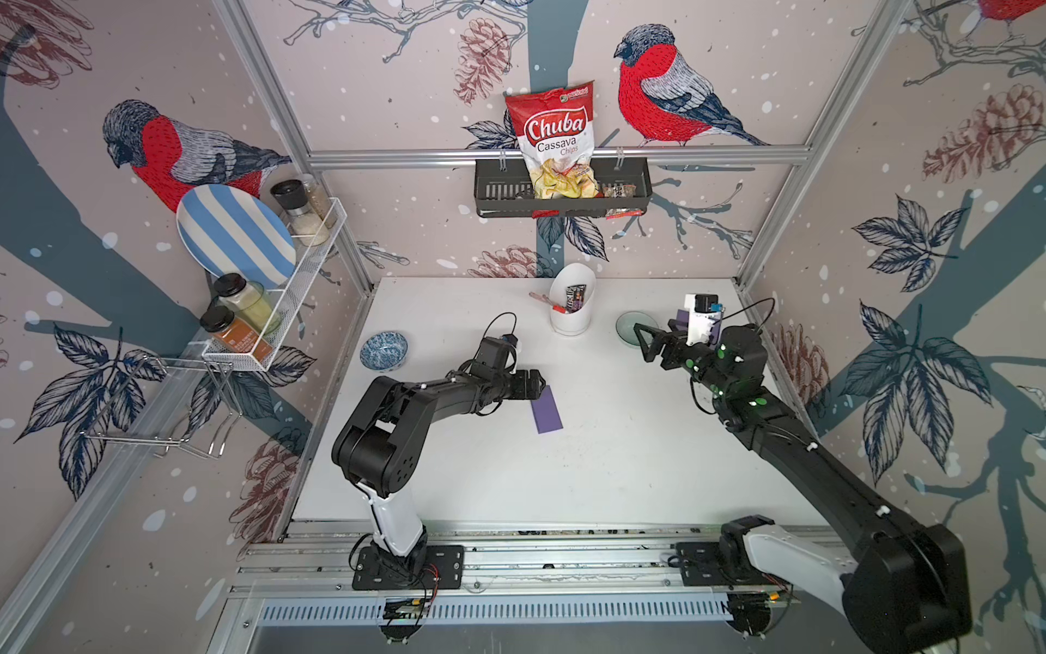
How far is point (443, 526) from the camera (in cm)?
93.1
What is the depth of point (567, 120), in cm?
81.5
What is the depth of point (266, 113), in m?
0.844
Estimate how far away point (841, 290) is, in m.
0.884
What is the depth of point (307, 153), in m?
0.930
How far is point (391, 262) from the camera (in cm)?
122.8
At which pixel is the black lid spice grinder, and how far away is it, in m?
(290, 195), 0.796 m
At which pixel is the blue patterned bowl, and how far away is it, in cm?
(385, 351), 106.6 cm
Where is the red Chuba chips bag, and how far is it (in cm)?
(555, 128), 81.5 cm
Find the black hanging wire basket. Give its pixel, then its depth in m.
(503, 187), 0.961 m
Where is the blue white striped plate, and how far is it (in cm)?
(247, 240), 74.4 cm
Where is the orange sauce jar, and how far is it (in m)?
(237, 335), 0.625 m
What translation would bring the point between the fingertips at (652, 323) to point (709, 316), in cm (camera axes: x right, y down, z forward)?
6.3, -1.4, -11.4
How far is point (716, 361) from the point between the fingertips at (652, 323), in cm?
17.8
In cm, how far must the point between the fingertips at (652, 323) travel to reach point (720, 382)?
18.9
